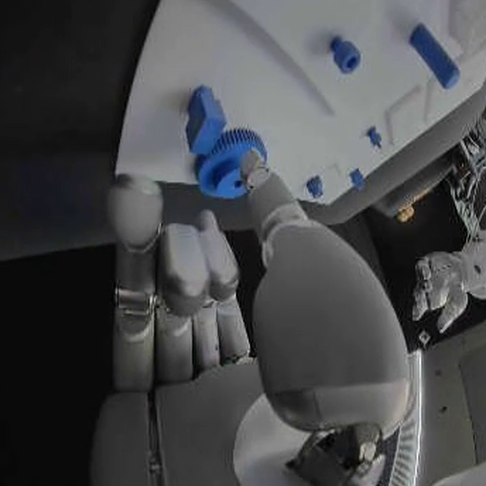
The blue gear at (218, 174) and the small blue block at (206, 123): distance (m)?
Just about 0.055 m.
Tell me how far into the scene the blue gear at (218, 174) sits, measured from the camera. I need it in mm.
Depth: 135 mm.
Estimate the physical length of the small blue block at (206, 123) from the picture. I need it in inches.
Around 1.2 in, longest side.
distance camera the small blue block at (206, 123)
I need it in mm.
I'd estimate 81 mm.
